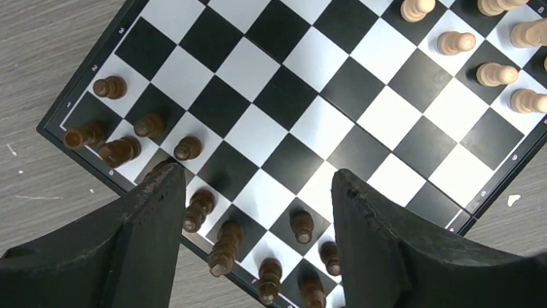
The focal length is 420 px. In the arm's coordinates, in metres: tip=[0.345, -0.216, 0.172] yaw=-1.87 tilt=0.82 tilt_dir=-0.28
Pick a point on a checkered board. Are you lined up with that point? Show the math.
Checkered board: pixel (279, 62)
Going straight down, the gripper lands at: (265, 139)
Offset right in the picture ≈ 0.010 m
Offset up in the picture ≈ 0.051 m
Picture right, in the arm's axes = (cos(yaw), sin(yaw)) = (cos(-1.87), sin(-1.87)) = (-0.295, -0.956)
Picture up, in the arm's axes = (-sin(yaw), cos(yaw)) = (0.956, -0.295)
Move = offset right × picture right + offset up × picture up = 0.010 × (-0.295, -0.956) + 0.051 × (0.956, -0.295) = (0.046, -0.025) m
Target = tip + move = (0.345, -0.216) + (0.046, -0.025) = (0.391, -0.241) m
Length of the move = √(0.046² + (-0.025)²) = 0.052 m
Lined up (within 0.02 m)? 0.052 ≥ 0.02, so no
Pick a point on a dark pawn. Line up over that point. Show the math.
Dark pawn: pixel (110, 87)
Going straight down, the gripper lands at: (265, 139)
Offset right in the picture ≈ -0.097 m
Offset up in the picture ≈ 0.035 m
Picture right, in the arm's axes = (cos(yaw), sin(yaw)) = (cos(-1.87), sin(-1.87)) = (-0.295, -0.956)
Picture up, in the arm's axes = (-sin(yaw), cos(yaw)) = (0.956, -0.295)
Move = offset right × picture right + offset up × picture up = -0.097 × (-0.295, -0.956) + 0.035 × (0.956, -0.295) = (0.062, 0.082) m
Target = tip + move = (0.345, -0.216) + (0.062, 0.082) = (0.407, -0.134) m
Length of the move = √(0.062² + 0.082²) = 0.103 m
Already lined up (within 0.02 m)? 0.103 ≥ 0.02, so no
